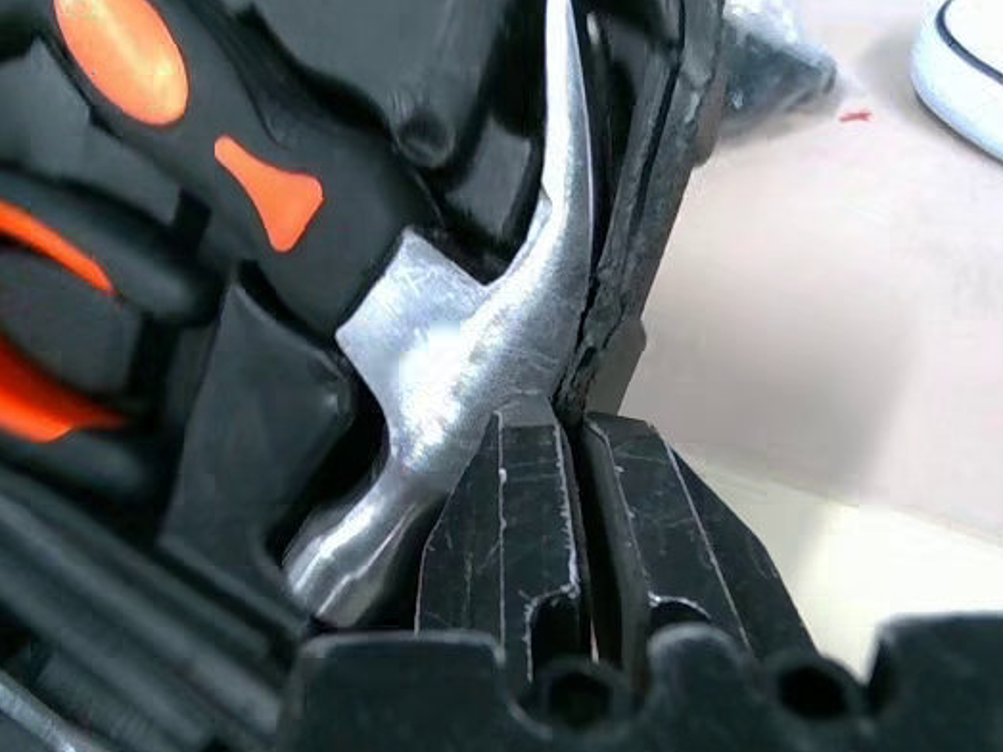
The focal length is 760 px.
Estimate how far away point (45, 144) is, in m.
0.16
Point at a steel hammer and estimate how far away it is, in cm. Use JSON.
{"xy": [465, 365], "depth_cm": 12.2}
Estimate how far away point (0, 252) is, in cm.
16.5
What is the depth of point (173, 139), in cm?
13.1
